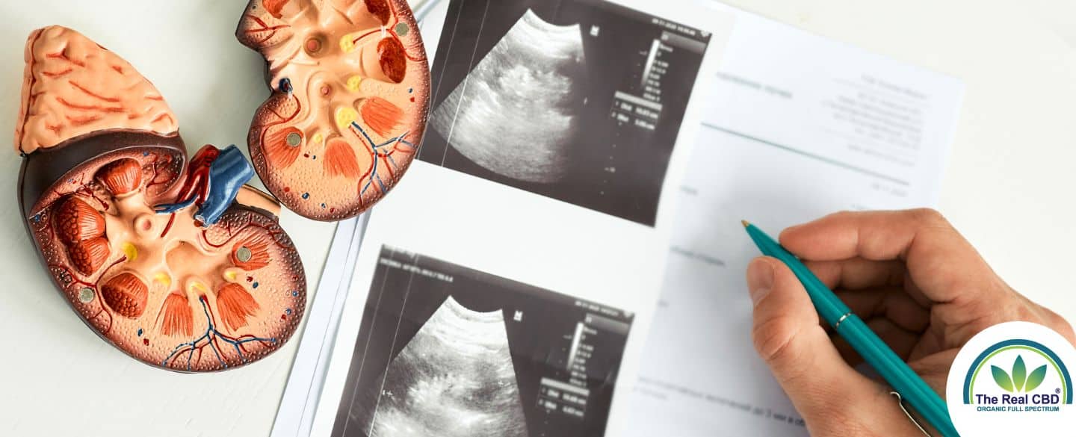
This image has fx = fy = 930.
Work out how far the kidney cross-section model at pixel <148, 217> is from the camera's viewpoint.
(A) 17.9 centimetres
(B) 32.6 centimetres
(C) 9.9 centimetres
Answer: B
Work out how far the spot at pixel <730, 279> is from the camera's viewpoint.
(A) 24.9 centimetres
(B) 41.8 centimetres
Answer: B
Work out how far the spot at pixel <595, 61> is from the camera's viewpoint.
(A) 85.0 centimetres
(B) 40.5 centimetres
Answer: B
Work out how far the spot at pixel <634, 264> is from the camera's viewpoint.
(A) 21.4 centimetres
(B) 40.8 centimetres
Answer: B
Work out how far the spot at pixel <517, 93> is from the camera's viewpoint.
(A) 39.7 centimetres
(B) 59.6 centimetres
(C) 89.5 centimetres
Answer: A
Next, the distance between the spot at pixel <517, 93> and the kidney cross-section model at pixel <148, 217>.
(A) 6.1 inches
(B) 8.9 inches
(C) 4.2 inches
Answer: A
